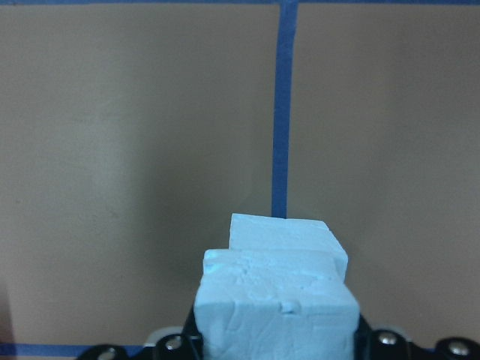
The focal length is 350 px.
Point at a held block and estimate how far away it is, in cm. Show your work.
Location: (277, 307)
Edge pixels: (194, 304), (357, 304)
Span in the image = 357 − 194 = 163 px
Real span ≈ 5.9 cm
Distance from the camera = focal length × real span / span in the image = 350 × 5.9 / 163 = 12.7 cm
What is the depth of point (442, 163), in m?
0.221
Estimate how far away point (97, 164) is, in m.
0.224
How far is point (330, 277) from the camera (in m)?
0.146
